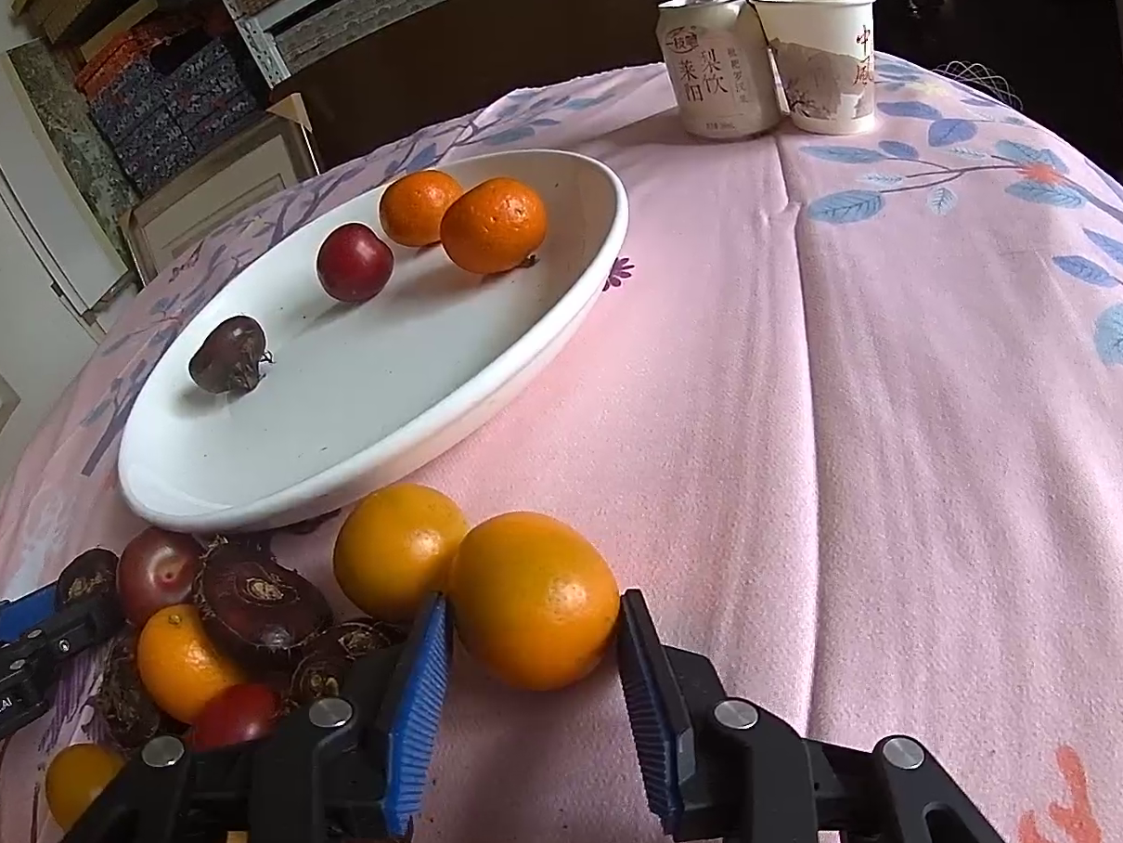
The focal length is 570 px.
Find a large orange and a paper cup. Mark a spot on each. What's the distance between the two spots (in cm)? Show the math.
Large orange: at (534, 598), depth ≈ 10.6 cm
Paper cup: at (818, 32), depth ≈ 20.7 cm
Offset across the image ≈ 28.9 cm
Depth offset = 20.7 - 10.6 = 10.1 cm
Distance = √(offset across the image² + depth offset²) = √(28.9² + 10.1²) = 30.6 cm
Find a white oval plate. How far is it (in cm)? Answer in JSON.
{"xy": [374, 388], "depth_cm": 22.1}
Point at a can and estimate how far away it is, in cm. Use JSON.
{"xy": [715, 48], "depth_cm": 24.5}
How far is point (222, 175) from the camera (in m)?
1.060
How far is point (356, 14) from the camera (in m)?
0.880
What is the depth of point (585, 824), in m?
0.101
